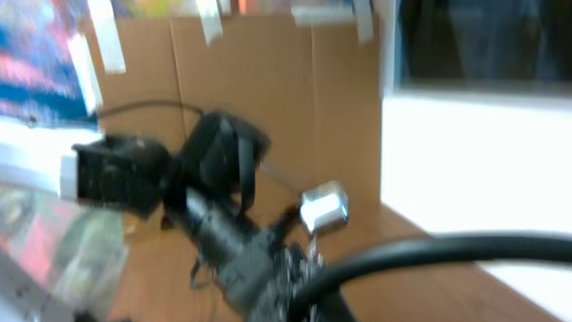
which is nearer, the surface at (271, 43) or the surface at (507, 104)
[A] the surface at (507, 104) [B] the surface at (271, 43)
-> [A] the surface at (507, 104)
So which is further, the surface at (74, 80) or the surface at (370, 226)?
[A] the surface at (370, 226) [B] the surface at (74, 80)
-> [A] the surface at (370, 226)
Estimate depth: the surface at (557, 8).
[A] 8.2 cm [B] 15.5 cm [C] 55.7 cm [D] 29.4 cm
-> [C] 55.7 cm
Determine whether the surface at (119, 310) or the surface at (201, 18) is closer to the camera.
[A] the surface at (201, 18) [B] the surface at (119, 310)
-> [B] the surface at (119, 310)
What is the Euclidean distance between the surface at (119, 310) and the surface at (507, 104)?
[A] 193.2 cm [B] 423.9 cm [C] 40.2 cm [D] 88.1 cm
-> [D] 88.1 cm
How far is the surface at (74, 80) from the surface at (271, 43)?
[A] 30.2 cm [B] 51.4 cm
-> [B] 51.4 cm
